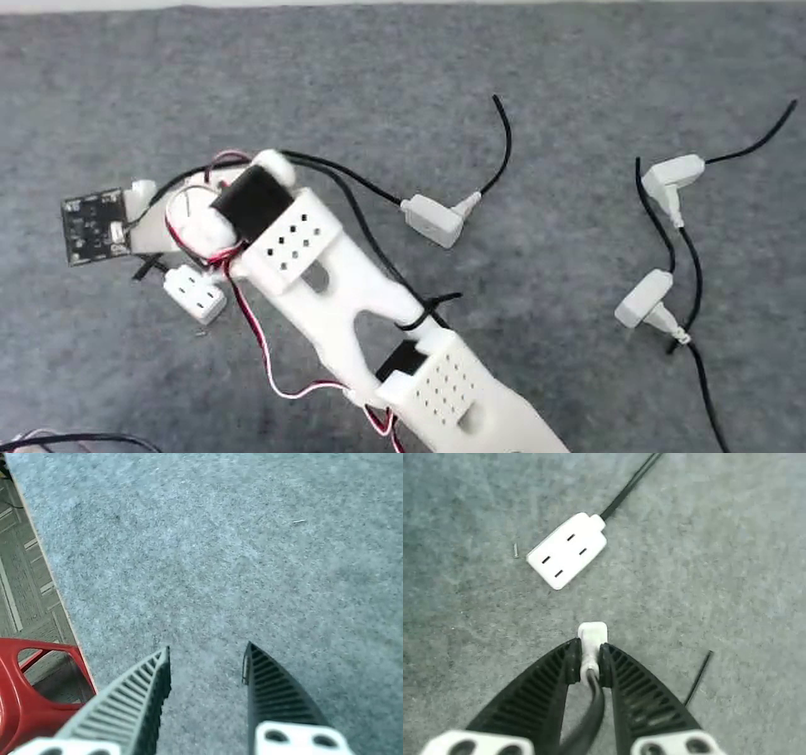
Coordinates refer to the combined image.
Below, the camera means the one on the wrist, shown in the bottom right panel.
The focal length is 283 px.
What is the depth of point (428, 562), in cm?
17.9
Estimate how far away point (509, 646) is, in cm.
20.4
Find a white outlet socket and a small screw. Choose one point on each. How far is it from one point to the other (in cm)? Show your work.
White outlet socket: pixel (568, 550), depth ≈ 18.6 cm
Small screw: pixel (515, 550), depth ≈ 19.4 cm
Offset across the image ≈ 3.7 cm
Depth offset = 19.4 - 18.6 = 0.8 cm
Total distance = √(offset across the image² + depth offset²) = √(3.7² + 0.8²) = 3.8 cm
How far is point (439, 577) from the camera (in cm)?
18.3
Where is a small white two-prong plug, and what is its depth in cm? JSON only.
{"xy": [592, 636], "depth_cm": 14.7}
